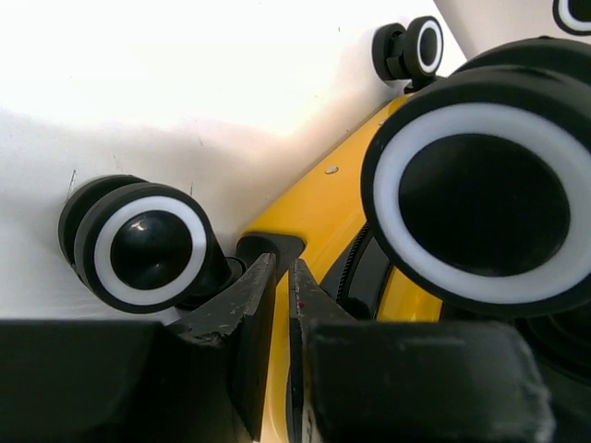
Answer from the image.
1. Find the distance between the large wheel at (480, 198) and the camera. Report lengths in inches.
4.0 inches
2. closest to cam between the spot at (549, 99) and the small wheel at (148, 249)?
the spot at (549, 99)
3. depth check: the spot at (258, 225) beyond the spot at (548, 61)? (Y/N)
Y
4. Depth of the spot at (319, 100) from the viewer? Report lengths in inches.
11.8 inches
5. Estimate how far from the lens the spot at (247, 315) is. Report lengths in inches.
3.5 inches
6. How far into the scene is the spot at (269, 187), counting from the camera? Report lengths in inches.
10.3 inches
